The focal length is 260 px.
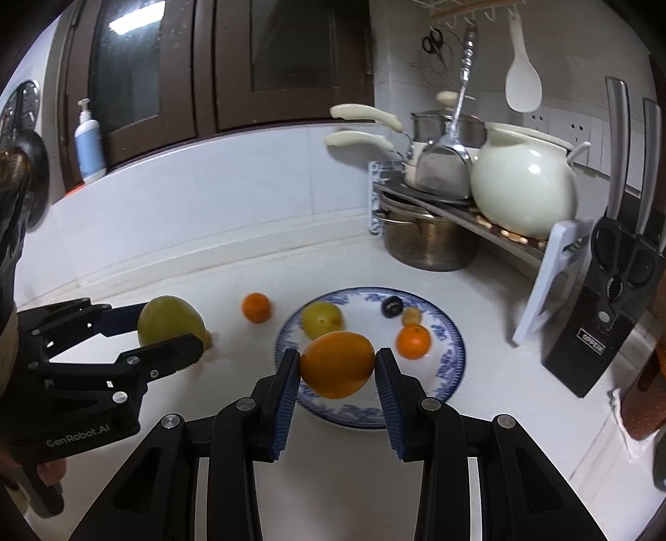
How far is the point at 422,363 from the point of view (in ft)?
0.852

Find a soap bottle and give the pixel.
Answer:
(89, 143)

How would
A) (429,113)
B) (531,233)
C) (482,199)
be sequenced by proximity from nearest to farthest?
(531,233) → (482,199) → (429,113)

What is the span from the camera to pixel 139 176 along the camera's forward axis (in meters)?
0.360

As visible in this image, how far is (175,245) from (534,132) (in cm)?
59.1

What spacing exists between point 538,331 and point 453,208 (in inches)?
8.71

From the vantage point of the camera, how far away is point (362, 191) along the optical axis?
0.541m

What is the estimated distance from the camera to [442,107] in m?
0.360

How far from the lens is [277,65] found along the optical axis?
40.7 centimetres

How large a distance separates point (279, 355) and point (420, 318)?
0.174m

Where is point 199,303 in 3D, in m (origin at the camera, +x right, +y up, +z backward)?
(-0.218, -0.051, -0.382)

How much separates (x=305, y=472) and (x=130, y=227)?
0.506m

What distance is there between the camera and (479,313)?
329 mm

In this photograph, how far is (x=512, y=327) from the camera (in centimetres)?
29.5

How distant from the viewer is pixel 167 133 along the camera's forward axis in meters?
0.394

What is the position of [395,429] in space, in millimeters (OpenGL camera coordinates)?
(20, -51, -70)

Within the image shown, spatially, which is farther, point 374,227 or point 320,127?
point 374,227

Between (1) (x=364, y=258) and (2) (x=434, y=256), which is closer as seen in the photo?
(2) (x=434, y=256)
